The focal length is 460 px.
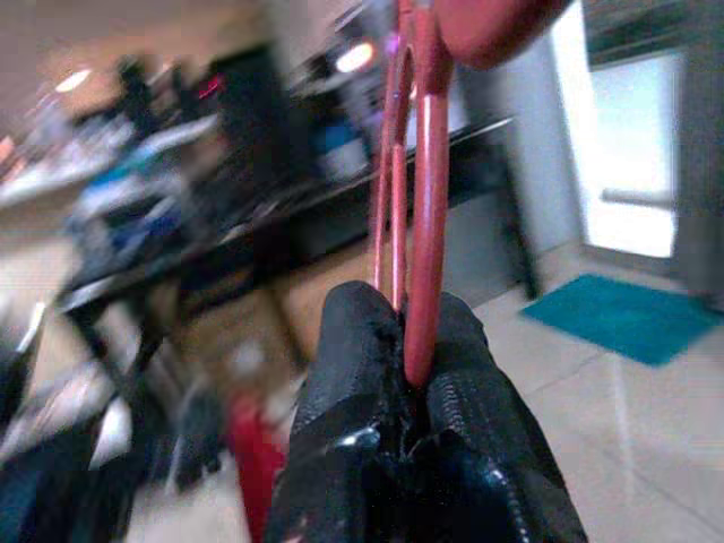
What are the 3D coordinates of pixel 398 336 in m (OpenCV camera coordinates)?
(0.005, 0.011, 0.071)

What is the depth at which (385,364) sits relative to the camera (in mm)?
64

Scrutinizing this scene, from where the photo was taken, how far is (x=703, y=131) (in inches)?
39.17

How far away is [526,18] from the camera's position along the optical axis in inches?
2.46

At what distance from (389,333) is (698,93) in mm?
1203

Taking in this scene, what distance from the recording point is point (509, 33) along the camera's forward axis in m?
0.063

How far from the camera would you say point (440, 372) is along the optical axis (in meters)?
0.065

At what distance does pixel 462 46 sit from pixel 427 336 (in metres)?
0.042

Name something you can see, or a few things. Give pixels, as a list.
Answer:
- hanger [412, 170]

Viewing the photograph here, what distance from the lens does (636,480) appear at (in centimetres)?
92.5

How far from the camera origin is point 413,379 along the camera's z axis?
66 millimetres

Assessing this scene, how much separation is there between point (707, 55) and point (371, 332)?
3.946 feet

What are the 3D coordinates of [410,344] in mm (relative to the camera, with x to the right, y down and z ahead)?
(7, 11, 67)

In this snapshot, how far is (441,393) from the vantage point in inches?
2.45
